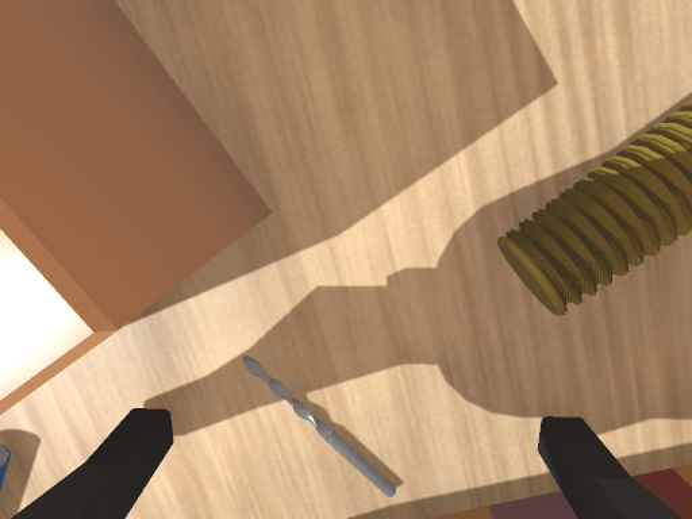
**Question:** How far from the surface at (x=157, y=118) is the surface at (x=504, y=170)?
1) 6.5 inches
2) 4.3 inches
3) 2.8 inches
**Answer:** 3) 2.8 inches

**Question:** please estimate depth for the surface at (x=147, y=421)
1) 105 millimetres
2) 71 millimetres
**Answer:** 1) 105 millimetres

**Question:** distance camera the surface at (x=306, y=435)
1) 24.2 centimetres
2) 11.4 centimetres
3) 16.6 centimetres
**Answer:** 2) 11.4 centimetres

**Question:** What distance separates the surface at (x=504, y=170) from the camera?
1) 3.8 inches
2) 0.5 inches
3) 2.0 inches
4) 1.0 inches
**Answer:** 1) 3.8 inches

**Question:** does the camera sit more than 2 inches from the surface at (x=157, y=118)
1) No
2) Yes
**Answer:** 2) Yes

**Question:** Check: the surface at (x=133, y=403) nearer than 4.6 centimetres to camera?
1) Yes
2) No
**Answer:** 2) No

